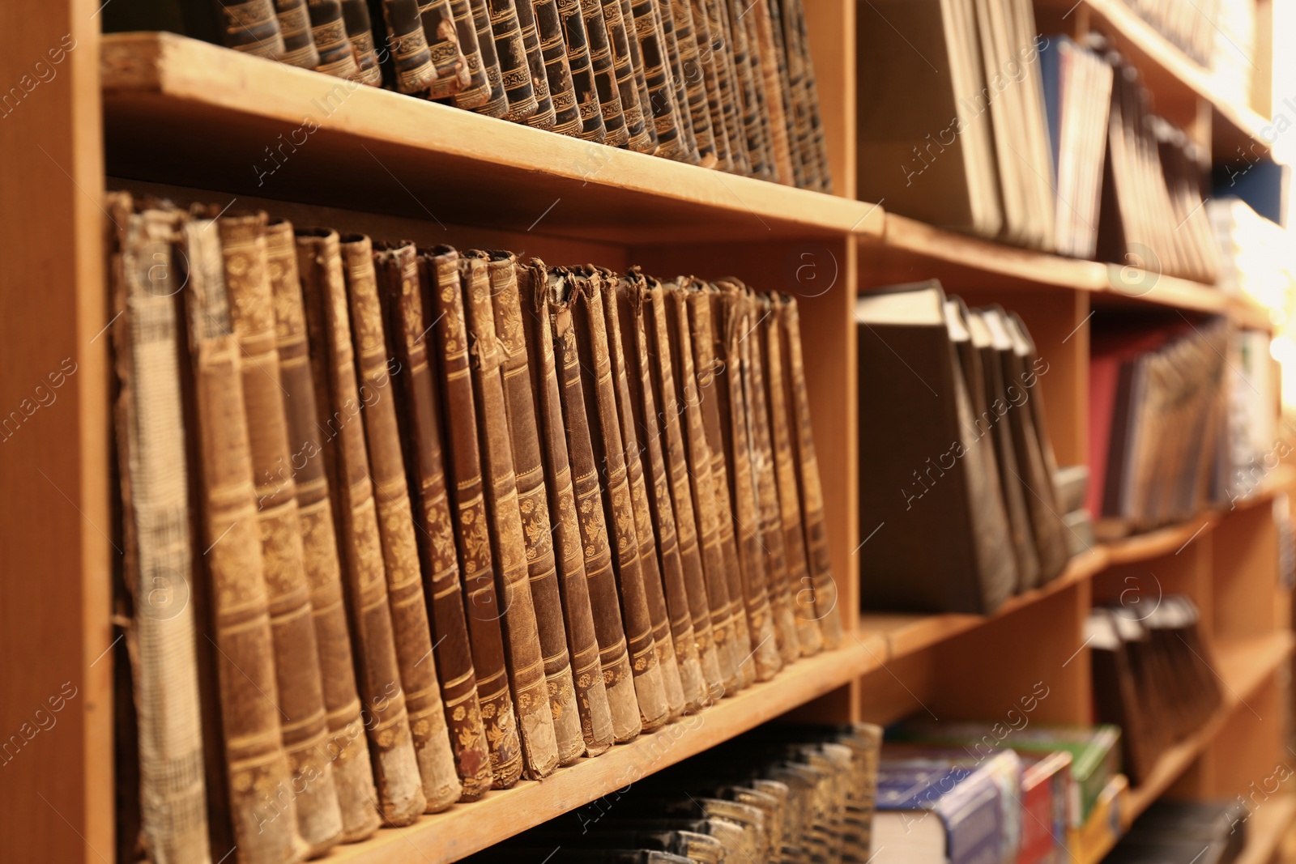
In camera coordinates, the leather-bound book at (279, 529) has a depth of 756 millimeters.
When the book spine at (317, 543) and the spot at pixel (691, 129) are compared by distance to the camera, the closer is the book spine at (317, 543).
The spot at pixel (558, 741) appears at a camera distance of 899 millimeters.
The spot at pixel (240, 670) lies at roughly 737 millimeters from the camera.
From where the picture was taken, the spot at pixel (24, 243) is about 717 millimeters away.
